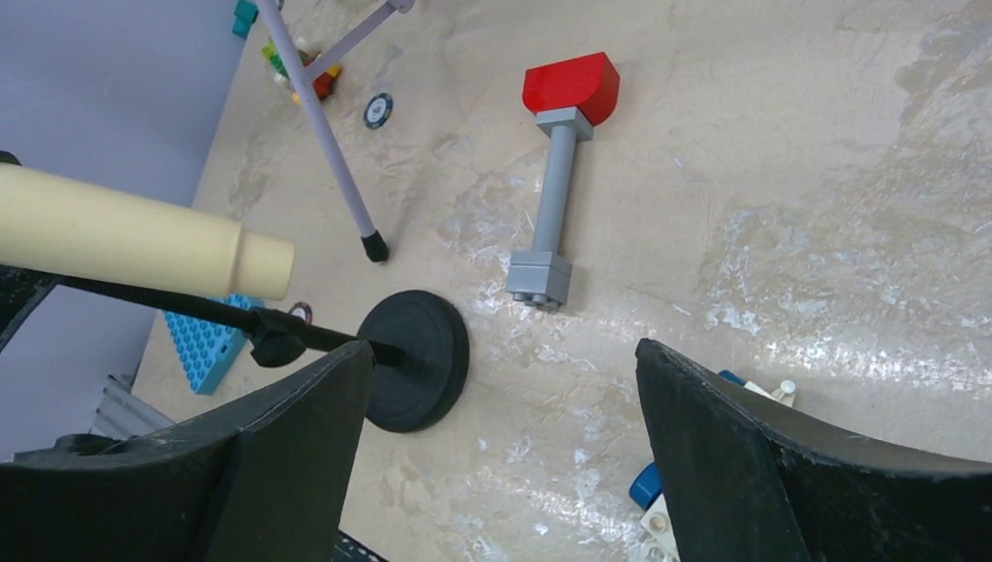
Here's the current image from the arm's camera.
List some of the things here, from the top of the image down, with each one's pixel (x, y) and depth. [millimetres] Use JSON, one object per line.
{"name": "red plastic block", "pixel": [590, 83], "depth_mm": 349}
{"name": "colorful toy", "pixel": [323, 84], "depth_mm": 573}
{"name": "red plastic block", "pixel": [323, 84], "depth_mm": 573}
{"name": "colorful toy", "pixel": [567, 100], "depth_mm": 356}
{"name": "black stand", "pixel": [419, 342], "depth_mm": 396}
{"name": "teal plastic block", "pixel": [206, 351], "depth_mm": 564}
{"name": "black round disc", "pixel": [413, 395], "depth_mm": 386}

